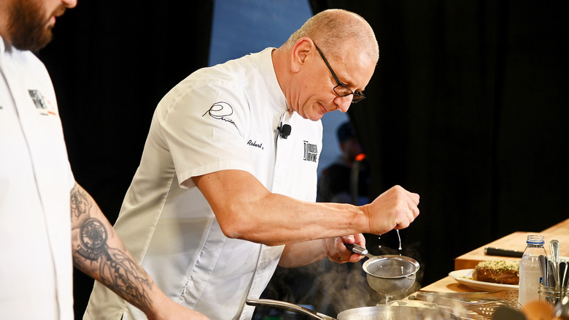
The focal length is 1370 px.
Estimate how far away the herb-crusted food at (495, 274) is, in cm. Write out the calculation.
Edges: (473, 270), (519, 273)
Actual size ≈ 8.9 cm
Size in pixels = √((519 - 473)² + (273 - 270)²) = 46 px
Distance from the camera = focal length · actual size / size in pixels = 1370 · 8.9 / 46 = 265.1 cm
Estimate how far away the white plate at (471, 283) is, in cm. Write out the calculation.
Edges: (448, 274), (518, 288)
Actual size ≈ 14.0 cm
Size in pixels = √((518 - 448)² + (288 - 274)²) = 71 px
Distance from the camera = focal length · actual size / size in pixels = 1370 · 14.0 / 71 = 270.1 cm
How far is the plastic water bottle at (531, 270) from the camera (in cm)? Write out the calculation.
Edges: (536, 234), (523, 306)
Actual size ≈ 13.1 cm
Size in pixels = √((536 - 523)² + (306 - 234)²) = 73 px
Distance from the camera = focal length · actual size / size in pixels = 1370 · 13.1 / 73 = 245.8 cm
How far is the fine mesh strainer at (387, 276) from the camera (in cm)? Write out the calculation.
Edges: (362, 267), (419, 267)
Actual size ≈ 10.8 cm
Size in pixels = 419 - 362 = 57 px
Distance from the camera = focal length · actual size / size in pixels = 1370 · 10.8 / 57 = 259.6 cm
